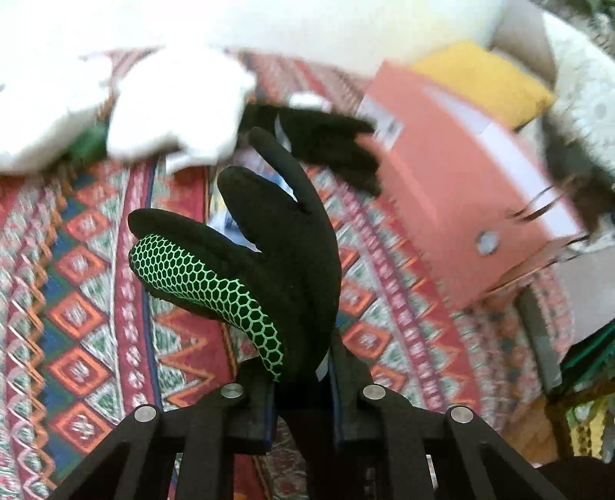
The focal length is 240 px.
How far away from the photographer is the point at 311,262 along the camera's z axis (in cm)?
8.9

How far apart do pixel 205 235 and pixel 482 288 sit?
0.220 meters

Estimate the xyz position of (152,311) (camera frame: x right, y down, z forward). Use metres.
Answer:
(-0.103, 0.035, 0.134)

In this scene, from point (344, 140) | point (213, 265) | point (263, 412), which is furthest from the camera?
point (344, 140)

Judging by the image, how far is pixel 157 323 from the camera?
0.132 m

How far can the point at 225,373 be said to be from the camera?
13.1 cm

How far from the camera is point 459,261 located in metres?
0.191

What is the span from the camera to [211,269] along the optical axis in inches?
3.39

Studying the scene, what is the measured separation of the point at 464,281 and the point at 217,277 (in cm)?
21.0

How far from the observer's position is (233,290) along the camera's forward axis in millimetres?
83

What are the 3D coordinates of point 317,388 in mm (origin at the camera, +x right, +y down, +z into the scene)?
(5, 52, 87)

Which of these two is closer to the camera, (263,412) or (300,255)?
(263,412)

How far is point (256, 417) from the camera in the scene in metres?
0.060

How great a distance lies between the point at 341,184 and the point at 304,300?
18.3 centimetres

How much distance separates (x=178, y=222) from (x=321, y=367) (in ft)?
0.282

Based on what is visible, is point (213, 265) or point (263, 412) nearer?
point (263, 412)

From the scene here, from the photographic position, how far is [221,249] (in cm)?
8.8
